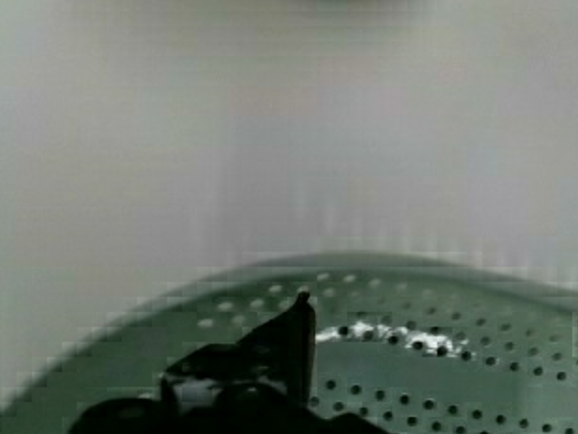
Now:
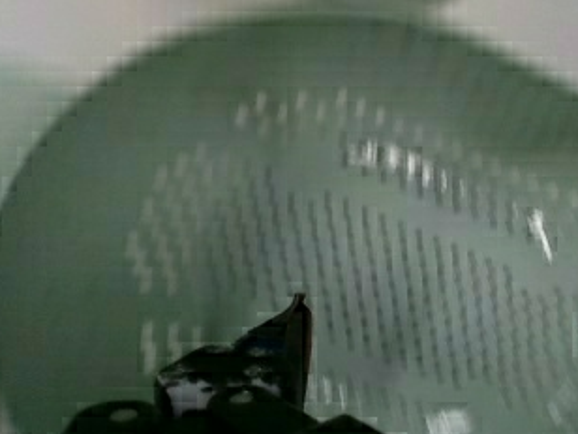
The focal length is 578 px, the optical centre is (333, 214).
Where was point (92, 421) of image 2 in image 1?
on the gripper
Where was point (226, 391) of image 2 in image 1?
on the gripper
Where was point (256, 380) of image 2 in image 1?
on the gripper
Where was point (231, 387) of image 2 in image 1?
on the gripper
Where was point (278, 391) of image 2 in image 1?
on the gripper
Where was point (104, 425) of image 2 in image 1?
on the gripper
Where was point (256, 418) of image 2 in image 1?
on the gripper
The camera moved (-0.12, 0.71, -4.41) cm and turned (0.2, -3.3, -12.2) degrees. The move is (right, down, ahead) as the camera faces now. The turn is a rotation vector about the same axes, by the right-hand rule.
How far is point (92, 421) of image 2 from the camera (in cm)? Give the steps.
Match in image 1: it moves with the camera, so can't triangulate
Depth ≈ 9.2 cm
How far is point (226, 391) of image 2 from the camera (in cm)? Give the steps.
Match in image 1: it moves with the camera, so can't triangulate
Depth ≈ 10.3 cm
